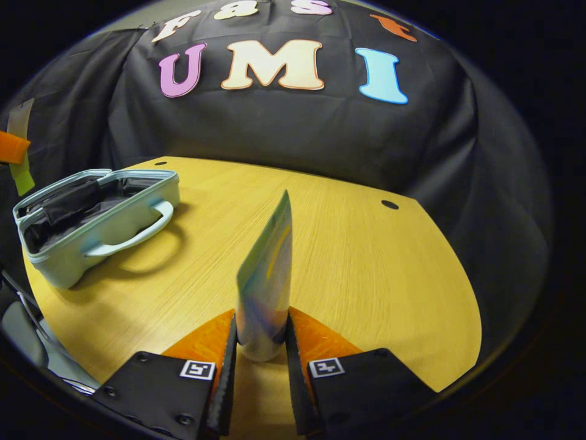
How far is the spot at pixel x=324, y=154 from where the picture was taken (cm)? About 65.3 centimetres.
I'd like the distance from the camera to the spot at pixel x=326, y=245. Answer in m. About 0.316 metres.
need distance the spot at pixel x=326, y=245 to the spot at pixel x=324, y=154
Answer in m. About 0.462 metres.
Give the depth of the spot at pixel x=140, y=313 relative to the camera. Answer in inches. About 5.5 inches.
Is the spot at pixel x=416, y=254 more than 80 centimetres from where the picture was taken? No.
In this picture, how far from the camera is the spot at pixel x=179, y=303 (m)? About 0.170 metres.
